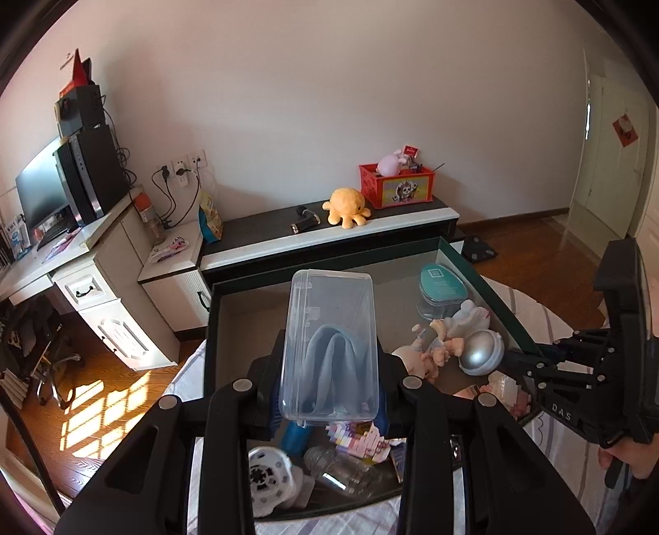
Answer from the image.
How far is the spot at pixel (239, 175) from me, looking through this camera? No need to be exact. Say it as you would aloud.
One hundred eight centimetres
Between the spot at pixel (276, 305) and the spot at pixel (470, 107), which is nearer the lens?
The spot at pixel (276, 305)
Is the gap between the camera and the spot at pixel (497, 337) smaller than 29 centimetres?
Yes
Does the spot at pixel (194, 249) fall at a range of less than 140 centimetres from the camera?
Yes
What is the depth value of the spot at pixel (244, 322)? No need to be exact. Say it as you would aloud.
Twenty-eight centimetres
